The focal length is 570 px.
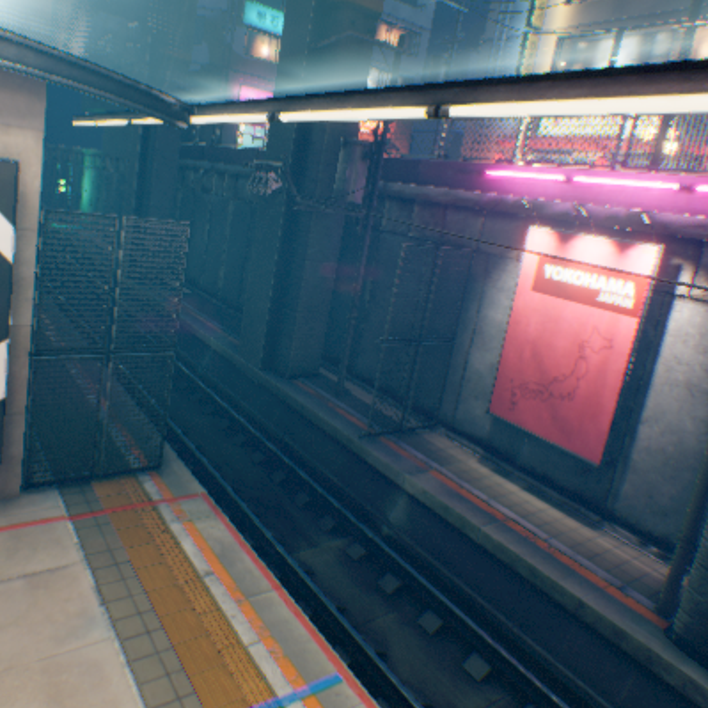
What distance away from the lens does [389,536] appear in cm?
1308

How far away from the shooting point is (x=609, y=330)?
1173cm

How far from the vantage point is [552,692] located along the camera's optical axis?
9366 millimetres

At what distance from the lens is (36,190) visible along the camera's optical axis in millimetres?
7773

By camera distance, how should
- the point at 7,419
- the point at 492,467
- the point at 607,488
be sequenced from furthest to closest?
the point at 492,467 → the point at 607,488 → the point at 7,419

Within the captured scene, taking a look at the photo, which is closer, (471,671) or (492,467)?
(471,671)

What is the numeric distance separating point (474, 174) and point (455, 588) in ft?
32.1

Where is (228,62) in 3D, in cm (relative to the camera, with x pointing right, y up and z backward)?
(-726, 1674, -3035)

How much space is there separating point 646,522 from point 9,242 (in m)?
12.3

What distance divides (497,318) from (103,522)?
32.4 ft

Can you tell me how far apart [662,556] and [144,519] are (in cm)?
951

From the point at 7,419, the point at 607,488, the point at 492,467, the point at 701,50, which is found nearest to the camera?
the point at 7,419

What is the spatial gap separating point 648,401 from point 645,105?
10.0 m

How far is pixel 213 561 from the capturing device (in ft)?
29.3

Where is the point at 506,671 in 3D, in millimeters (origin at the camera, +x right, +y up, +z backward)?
(2261, -4865, -9846)

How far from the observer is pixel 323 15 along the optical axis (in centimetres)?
1516

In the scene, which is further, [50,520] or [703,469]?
[703,469]

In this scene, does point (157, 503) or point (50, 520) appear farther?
point (157, 503)

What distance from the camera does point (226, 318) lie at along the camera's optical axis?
23173 mm

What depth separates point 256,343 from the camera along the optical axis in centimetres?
1789

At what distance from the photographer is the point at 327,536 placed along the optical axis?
488 inches

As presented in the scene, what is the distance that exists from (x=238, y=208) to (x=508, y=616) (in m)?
18.6

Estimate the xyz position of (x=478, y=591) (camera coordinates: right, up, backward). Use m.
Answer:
(2.18, -4.32, -11.49)
